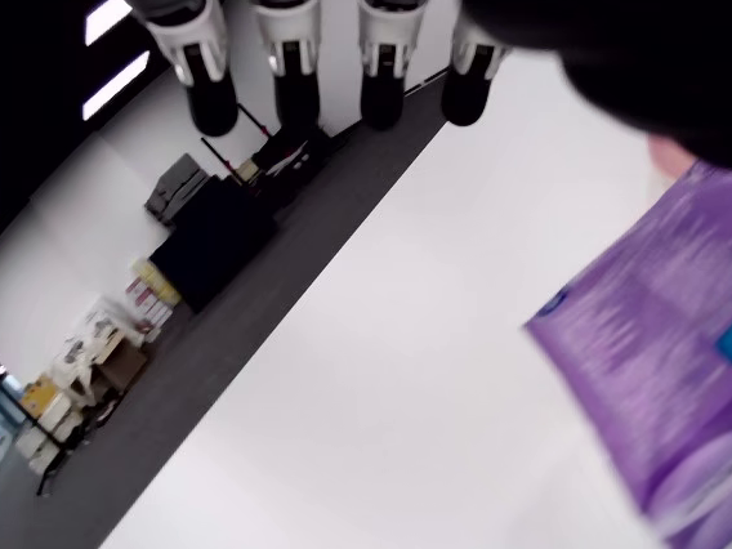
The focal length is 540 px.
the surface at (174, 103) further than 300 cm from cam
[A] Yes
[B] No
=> [A] Yes
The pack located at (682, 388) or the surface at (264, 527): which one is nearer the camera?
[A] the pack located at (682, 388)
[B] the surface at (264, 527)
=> [A] the pack located at (682, 388)
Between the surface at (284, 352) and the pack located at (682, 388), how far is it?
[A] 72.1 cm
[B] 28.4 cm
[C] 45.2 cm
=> [C] 45.2 cm
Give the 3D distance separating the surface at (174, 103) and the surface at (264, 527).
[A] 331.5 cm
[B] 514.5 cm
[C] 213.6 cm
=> [B] 514.5 cm
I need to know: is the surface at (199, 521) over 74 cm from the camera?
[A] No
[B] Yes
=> [A] No
